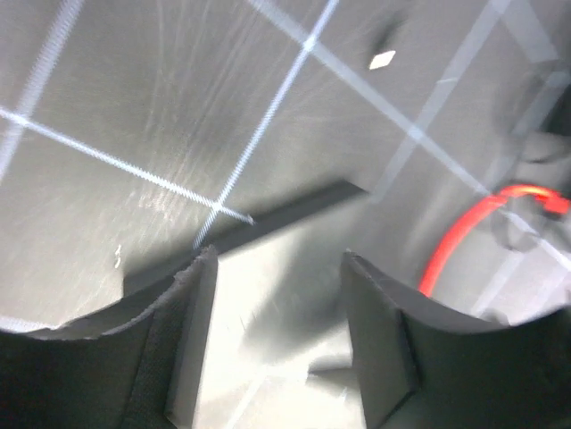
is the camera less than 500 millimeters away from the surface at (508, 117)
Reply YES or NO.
YES.
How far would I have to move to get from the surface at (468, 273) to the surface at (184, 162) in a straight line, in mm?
286 millimeters
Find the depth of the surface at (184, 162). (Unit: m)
The camera is 0.191 meters from the surface at (184, 162).
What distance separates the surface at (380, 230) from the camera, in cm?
I'd estimate 26.8 centimeters.
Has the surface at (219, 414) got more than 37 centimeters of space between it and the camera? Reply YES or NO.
NO.
